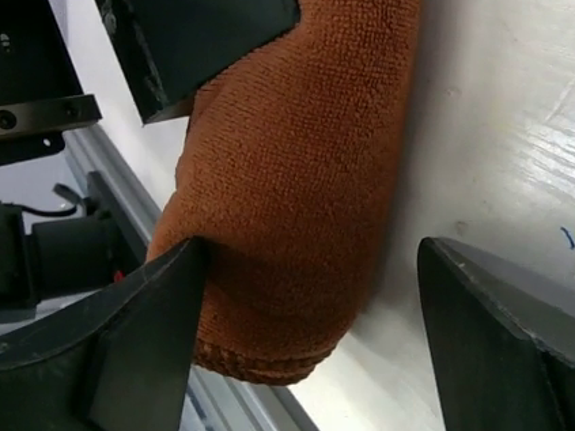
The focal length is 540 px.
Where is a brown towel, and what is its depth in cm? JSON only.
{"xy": [287, 167], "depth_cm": 13.2}
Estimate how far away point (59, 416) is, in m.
0.067
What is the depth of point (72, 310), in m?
0.093
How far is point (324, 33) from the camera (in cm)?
12.1
